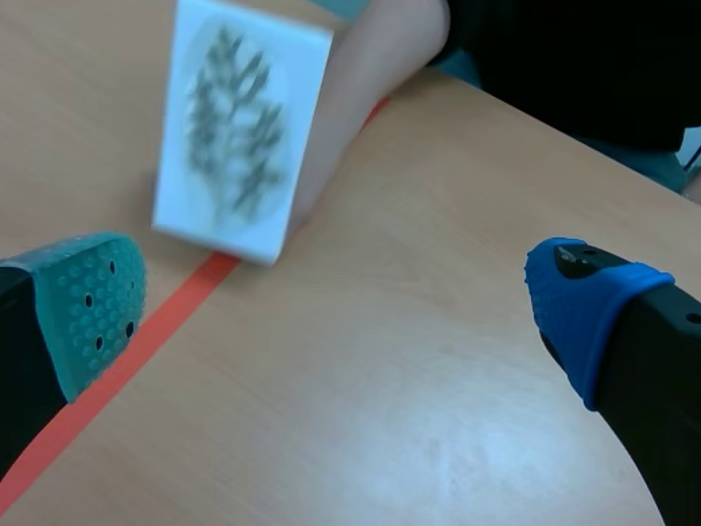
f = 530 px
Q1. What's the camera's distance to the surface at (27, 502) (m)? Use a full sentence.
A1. The range from the camera to the surface at (27, 502) is 0.286 m.

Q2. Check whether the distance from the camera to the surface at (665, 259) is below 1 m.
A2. Yep

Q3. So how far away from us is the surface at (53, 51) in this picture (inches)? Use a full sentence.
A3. The surface at (53, 51) lies at roughly 19.0 in from the camera.

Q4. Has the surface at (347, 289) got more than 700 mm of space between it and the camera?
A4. Nope

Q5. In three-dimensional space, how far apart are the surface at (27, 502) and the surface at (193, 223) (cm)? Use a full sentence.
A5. Measured point to point, the surface at (27, 502) and the surface at (193, 223) are 17.7 cm apart.

